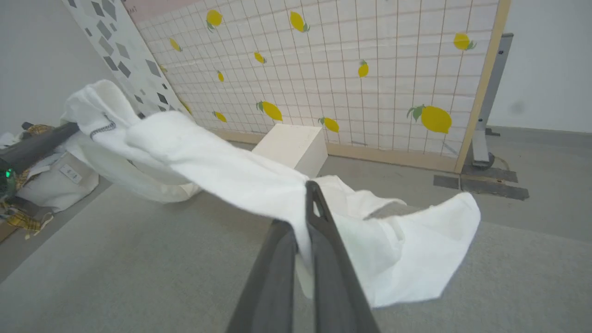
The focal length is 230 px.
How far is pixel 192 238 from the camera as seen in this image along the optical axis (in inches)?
13.26

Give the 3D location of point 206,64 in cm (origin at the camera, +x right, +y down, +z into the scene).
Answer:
(-37.4, -41.7, 93.7)

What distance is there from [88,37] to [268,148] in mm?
1267

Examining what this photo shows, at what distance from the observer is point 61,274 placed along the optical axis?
1.167 ft

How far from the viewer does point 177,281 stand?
0.949ft

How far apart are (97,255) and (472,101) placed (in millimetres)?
872

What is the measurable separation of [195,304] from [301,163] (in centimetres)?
56.6

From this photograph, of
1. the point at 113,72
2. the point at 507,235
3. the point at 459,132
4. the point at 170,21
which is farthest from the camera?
the point at 113,72

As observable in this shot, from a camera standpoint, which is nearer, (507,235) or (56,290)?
(507,235)

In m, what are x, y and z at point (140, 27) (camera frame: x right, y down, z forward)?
(-0.677, -0.597, 0.963)

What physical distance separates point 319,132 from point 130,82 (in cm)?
119.4

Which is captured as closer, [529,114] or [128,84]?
[529,114]

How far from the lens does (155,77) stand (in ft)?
3.792

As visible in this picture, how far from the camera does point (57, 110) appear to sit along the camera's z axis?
143.1 cm

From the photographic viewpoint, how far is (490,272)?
0.733ft

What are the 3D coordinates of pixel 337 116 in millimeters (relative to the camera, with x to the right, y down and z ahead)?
(146, -174, 814)

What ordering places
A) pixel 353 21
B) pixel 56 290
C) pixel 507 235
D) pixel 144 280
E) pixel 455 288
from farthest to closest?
pixel 353 21, pixel 56 290, pixel 144 280, pixel 507 235, pixel 455 288

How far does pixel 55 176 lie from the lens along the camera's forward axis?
3.729 ft

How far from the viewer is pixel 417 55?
571 millimetres

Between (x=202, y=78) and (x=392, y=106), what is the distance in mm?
804

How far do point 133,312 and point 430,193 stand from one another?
0.771m

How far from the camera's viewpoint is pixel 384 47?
0.596m

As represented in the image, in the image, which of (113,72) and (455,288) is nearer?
(455,288)
